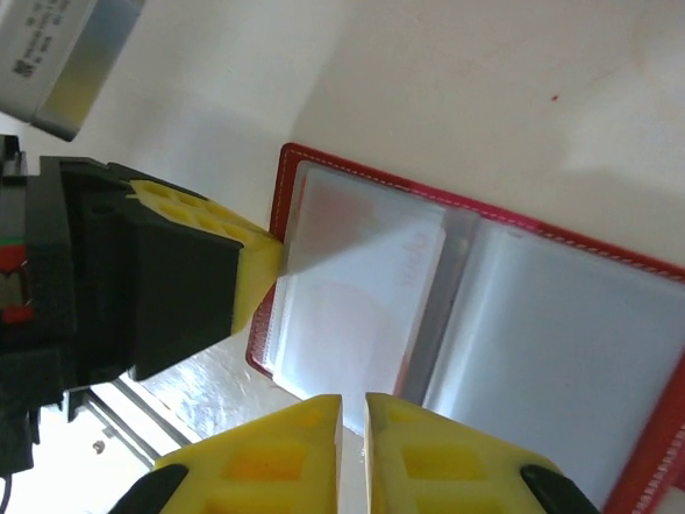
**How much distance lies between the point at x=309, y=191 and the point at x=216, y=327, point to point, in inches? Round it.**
2 in

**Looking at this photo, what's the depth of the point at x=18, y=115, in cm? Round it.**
10 cm

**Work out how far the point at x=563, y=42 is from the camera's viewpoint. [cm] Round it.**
12 cm

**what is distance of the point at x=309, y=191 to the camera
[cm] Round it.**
17 cm

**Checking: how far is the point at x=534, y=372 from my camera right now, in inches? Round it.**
5 in

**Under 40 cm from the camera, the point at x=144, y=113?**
Yes

